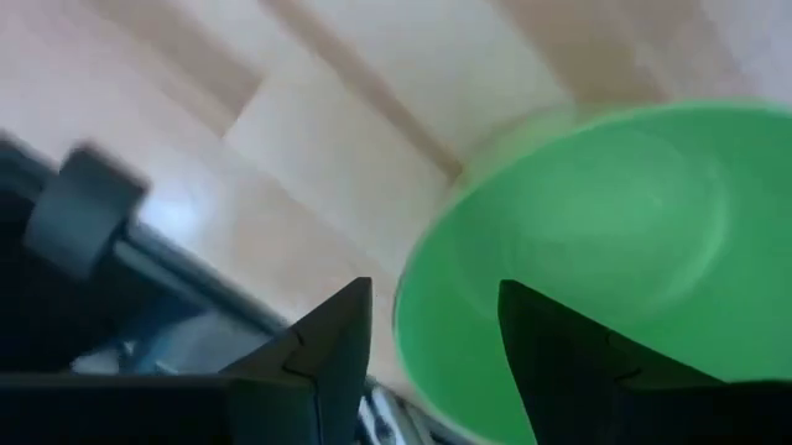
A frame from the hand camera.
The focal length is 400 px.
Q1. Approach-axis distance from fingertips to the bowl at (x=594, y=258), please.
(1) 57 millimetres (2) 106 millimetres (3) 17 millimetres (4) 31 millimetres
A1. (4)

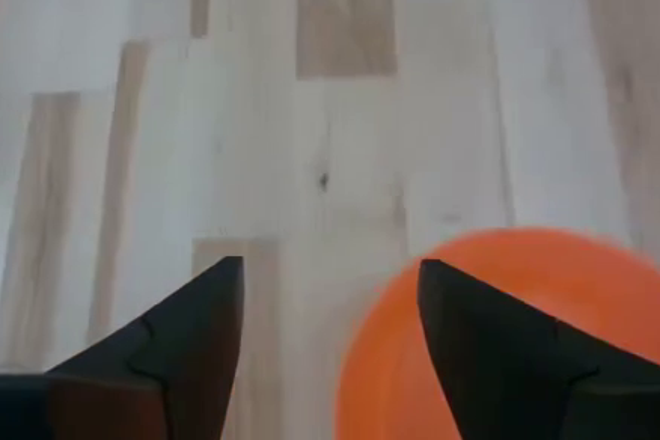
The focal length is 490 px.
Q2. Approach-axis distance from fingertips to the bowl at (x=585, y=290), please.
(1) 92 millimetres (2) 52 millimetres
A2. (2)

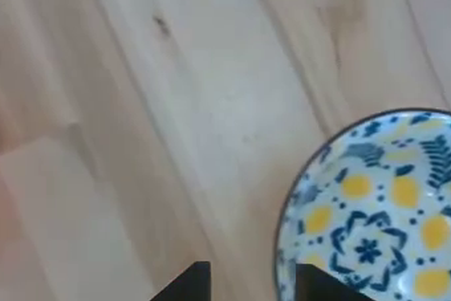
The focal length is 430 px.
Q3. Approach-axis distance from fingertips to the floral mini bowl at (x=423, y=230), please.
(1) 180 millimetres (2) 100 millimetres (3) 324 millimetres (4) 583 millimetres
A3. (2)

